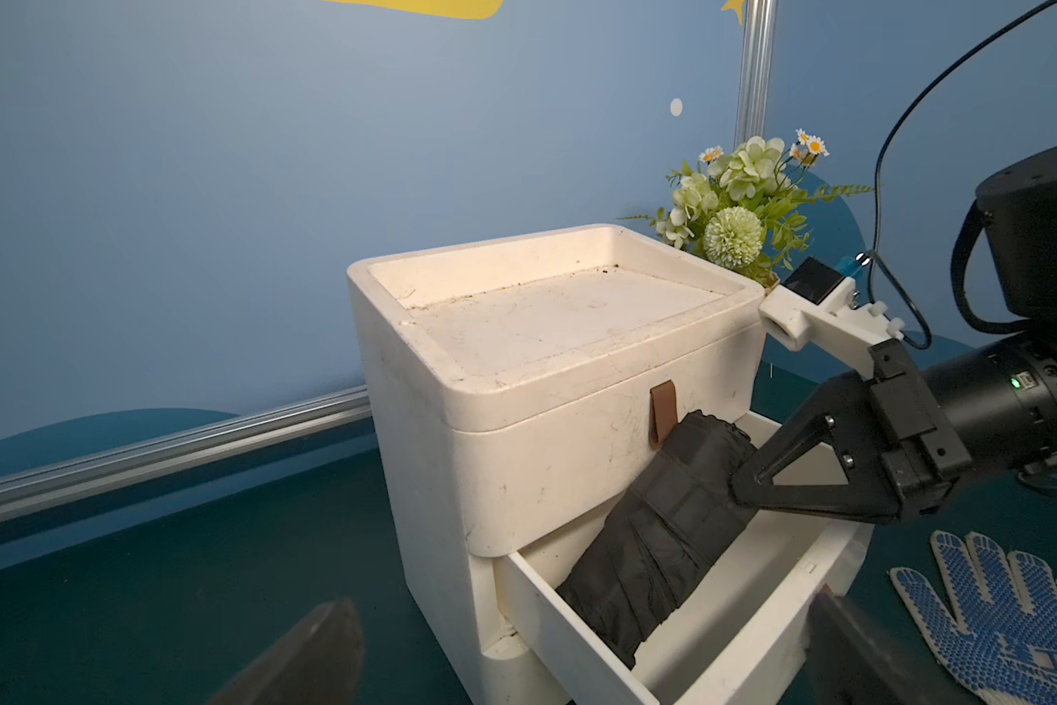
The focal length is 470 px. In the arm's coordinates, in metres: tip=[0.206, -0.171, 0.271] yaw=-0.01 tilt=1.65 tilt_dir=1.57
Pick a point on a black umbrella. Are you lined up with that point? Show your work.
Black umbrella: pixel (658, 533)
Going straight down, the gripper lands: below the picture
Offset right in the picture ≈ 0.041 m
Offset up in the picture ≈ 0.131 m
Picture right, in the arm's axes = (cos(yaw), sin(yaw)) = (cos(-0.01), sin(-0.01)) = (1.000, -0.010)
Picture up, in the arm's axes = (-sin(yaw), cos(yaw)) = (0.010, 1.000)
Move = offset right × picture right + offset up × picture up = 0.041 × (1.000, -0.010) + 0.131 × (0.010, 1.000) = (0.042, 0.131) m
Goal = tip + move = (0.206, -0.171) + (0.042, 0.131) = (0.248, -0.040) m
Distance to move = √(0.042² + 0.131²) = 0.138 m
Lined up (within 0.02 m)? 0.138 ≥ 0.02, so no
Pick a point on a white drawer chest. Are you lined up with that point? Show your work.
White drawer chest: pixel (558, 459)
Going straight down, the gripper lands: below the picture
Offset right in the picture ≈ -0.013 m
Offset up in the picture ≈ 0.130 m
Picture right, in the arm's axes = (cos(yaw), sin(yaw)) = (cos(-0.01), sin(-0.01)) = (1.000, -0.010)
Picture up, in the arm's axes = (-sin(yaw), cos(yaw)) = (0.010, 1.000)
Move = offset right × picture right + offset up × picture up = -0.013 × (1.000, -0.010) + 0.130 × (0.010, 1.000) = (-0.012, 0.130) m
Goal = tip + move = (0.206, -0.171) + (-0.012, 0.130) = (0.194, -0.041) m
Distance to move = √((-0.012)² + 0.130²) = 0.131 m
Lined up (within 0.02 m)? 0.131 ≥ 0.02, so no
